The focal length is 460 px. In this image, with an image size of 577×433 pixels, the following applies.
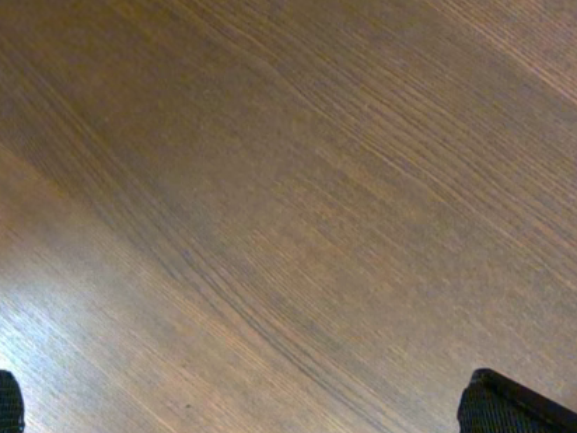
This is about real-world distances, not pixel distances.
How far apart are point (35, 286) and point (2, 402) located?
0.331 meters

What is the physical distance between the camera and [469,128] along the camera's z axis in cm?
33.7

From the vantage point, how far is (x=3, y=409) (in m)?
0.083

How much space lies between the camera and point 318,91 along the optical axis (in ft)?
1.140

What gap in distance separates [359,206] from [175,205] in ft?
0.469

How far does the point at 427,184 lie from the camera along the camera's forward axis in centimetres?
34.0

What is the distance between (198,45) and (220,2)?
0.037m

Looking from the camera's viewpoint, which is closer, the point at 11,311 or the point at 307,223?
the point at 307,223

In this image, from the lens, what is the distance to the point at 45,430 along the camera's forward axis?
37.0cm

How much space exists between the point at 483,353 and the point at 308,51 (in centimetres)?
25.7

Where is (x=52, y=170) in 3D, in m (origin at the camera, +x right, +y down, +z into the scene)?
(-0.199, -0.039, 0.368)

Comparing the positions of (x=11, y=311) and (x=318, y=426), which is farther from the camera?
(x=11, y=311)

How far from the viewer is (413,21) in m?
0.341

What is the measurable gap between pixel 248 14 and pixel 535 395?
1.109ft

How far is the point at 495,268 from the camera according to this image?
33.6cm

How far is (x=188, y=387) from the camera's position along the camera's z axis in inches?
14.08

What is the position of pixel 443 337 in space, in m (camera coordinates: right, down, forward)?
(0.112, 0.088, 0.339)

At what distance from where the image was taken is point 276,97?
351 mm

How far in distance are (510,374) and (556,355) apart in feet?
0.111

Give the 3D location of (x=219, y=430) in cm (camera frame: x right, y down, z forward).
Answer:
(-5.6, 17.2, 35.5)

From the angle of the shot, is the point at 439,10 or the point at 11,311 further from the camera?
the point at 11,311
